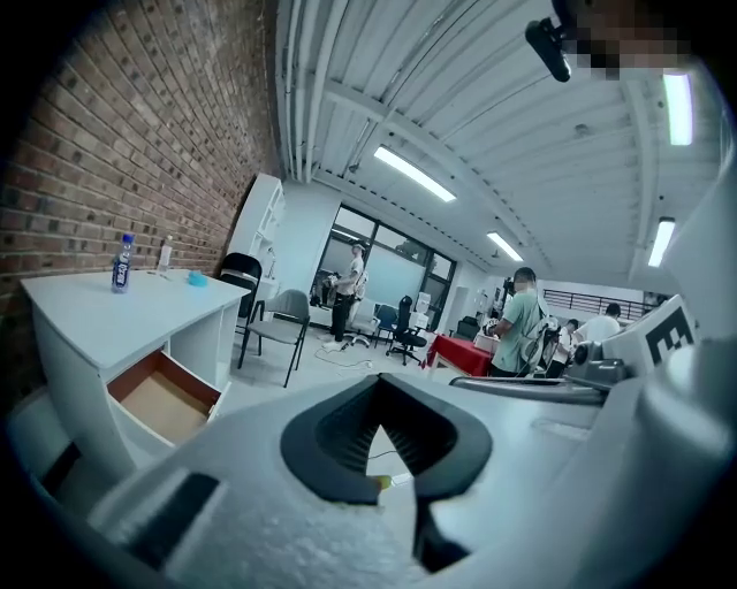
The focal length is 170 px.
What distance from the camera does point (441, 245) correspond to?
4.034m

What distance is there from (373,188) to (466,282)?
3257 millimetres

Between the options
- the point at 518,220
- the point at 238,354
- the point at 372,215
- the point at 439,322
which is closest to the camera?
the point at 238,354

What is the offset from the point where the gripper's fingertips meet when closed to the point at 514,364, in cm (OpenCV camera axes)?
(100.4, 50.6, 88.1)

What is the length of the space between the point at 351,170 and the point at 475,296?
406.1 centimetres

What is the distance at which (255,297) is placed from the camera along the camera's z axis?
1619 millimetres

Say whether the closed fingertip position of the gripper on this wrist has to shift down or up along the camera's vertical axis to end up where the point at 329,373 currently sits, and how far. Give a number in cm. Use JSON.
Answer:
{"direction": "down", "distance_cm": 90.8}

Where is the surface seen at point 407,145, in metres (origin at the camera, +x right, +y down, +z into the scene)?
(0.425, -1.804, 1.836)

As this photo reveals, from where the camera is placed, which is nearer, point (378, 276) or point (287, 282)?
point (287, 282)

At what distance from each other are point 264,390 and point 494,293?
5.710m

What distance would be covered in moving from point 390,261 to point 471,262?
90.09 inches

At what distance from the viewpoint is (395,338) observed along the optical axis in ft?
10.005

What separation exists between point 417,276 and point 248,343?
3.723 metres

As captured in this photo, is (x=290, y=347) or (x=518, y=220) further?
(x=518, y=220)

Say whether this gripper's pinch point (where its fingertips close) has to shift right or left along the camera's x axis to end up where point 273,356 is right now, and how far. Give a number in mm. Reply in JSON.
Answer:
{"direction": "left", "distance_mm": 1103}

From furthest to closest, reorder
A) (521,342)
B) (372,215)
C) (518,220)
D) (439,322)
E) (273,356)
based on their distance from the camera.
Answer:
(439,322), (372,215), (518,220), (273,356), (521,342)

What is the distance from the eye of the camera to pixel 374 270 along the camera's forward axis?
385.8cm

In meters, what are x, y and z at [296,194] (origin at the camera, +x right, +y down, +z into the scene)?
(-1.428, -1.707, 2.854)

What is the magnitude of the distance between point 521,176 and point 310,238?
3387 mm

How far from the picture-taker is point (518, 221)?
2.367 m

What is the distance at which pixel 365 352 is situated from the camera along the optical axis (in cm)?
272.8

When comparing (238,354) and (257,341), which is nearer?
(238,354)

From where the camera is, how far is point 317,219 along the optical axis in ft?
10.079

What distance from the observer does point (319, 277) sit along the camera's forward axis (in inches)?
133.65

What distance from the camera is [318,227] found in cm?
310.0

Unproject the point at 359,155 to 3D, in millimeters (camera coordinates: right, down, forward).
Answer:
(-207, -1972, 2249)

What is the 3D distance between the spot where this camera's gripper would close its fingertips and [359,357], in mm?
2583
